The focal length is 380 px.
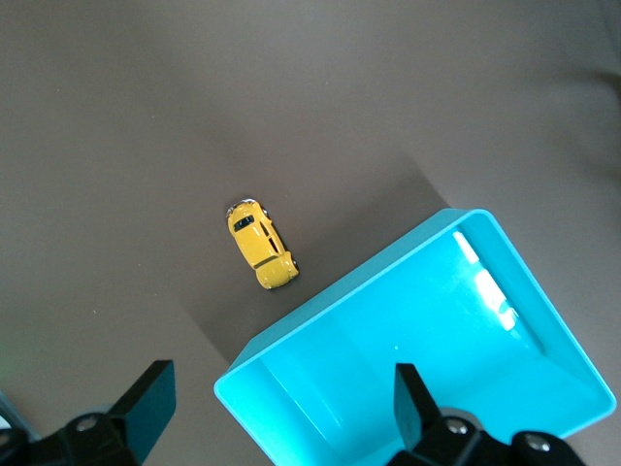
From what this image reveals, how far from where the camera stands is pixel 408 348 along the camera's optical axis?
457 millimetres

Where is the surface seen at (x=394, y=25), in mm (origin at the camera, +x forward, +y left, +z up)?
(392, -86, 220)

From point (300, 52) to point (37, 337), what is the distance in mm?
498

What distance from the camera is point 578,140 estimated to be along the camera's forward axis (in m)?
0.40

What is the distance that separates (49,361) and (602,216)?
2.333ft

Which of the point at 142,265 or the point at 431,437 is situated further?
the point at 142,265

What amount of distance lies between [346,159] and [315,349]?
233mm

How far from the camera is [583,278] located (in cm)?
42.6

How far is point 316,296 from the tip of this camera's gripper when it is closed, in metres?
0.28

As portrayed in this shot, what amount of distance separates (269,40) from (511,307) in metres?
0.41

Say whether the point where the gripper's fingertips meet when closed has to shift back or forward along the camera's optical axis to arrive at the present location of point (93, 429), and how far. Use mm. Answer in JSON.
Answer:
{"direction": "back", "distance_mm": 61}

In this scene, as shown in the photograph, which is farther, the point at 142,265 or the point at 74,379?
the point at 74,379

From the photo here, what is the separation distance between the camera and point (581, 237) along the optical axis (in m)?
0.42

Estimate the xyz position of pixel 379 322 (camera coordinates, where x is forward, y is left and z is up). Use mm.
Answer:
(454, -81, -107)

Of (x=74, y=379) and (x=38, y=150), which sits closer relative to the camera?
(x=38, y=150)

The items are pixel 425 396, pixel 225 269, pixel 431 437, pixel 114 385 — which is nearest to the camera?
pixel 431 437

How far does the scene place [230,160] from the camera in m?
0.43

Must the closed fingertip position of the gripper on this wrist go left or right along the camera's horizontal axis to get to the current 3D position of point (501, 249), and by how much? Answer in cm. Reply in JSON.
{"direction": "right", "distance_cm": 19.6}

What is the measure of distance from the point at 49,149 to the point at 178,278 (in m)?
0.22

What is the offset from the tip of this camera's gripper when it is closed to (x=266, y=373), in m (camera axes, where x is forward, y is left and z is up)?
(0.303, 0.047, -0.113)

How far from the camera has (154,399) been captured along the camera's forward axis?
5.14 inches

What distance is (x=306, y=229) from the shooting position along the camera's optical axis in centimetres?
44.3

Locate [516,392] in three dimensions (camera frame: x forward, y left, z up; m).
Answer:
(0.423, -0.232, -0.180)

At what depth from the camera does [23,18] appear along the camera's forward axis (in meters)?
0.42

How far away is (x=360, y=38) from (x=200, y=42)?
0.17 metres

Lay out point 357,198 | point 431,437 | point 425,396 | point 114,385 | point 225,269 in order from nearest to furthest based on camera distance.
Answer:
point 431,437
point 425,396
point 357,198
point 225,269
point 114,385

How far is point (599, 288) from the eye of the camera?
42.7 centimetres
